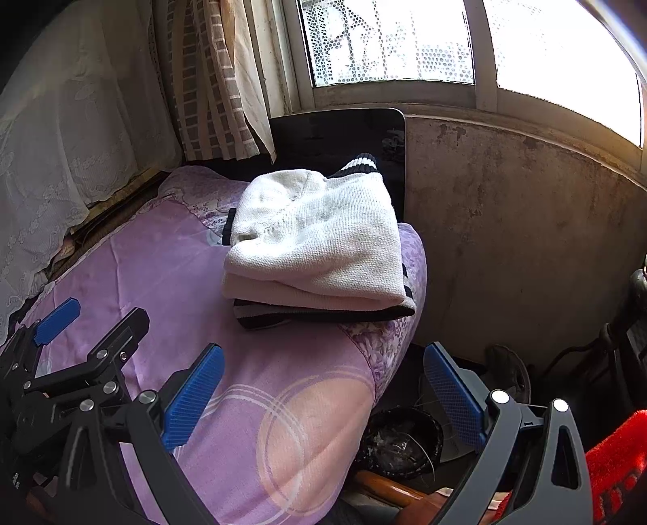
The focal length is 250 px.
What's the front-to-back distance from the point at (x=389, y=254) to the dark basket at (x=400, y=440), relative to the camera?
The dark basket at (x=400, y=440) is farther by 391 mm.
Say whether the folded white knit garment at (x=320, y=246) is located less than 400 mm from the camera that shot this.
Yes.
Please give distance of the stained wall at (x=526, y=242) from the folded white knit garment at (x=320, y=246).
Estimated: 525 mm.
Determine whether the point at (x=152, y=206) or the stained wall at (x=526, y=242) is closer to the camera.
Closer: the stained wall at (x=526, y=242)
Guess how far the point at (x=407, y=323) is from the lens.
Approximately 297 mm.
Would the point at (x=450, y=188) be more than 1000 mm from the camera in this shot?
No.
quick q: the point at (x=350, y=81) farther from cam than the point at (x=494, y=370)?
No.
Tell me the distance from the viewpoint to the point at (x=152, y=332).
Approximately 259 mm.
